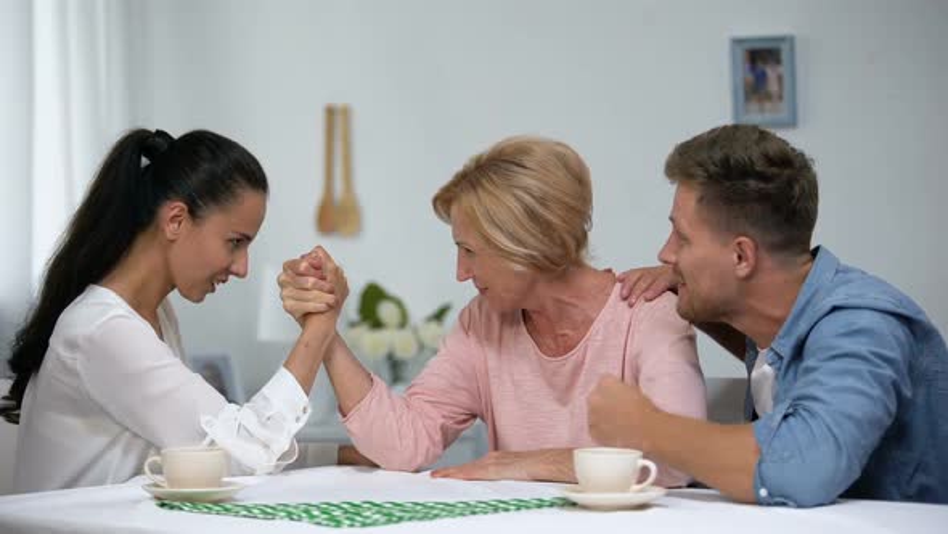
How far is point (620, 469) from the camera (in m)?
2.893
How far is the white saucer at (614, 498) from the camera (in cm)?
288.5
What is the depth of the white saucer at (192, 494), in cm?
300.9
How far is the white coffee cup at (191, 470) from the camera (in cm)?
303.3
